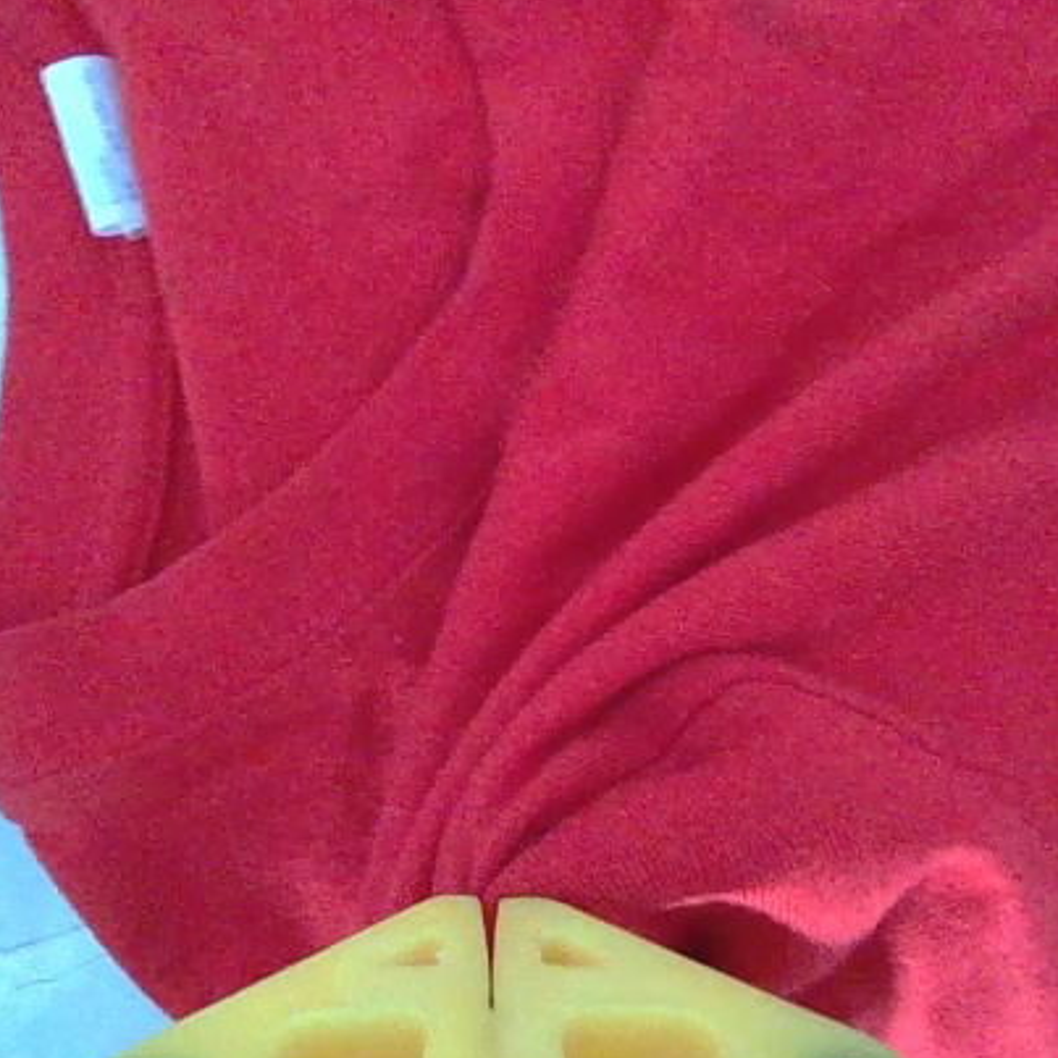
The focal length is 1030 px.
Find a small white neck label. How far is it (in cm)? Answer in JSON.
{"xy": [82, 87], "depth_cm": 15.6}
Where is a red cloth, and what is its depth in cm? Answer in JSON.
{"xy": [683, 442], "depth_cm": 14.6}
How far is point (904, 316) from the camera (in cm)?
14.6
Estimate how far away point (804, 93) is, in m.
0.150
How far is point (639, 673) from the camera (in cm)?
13.5
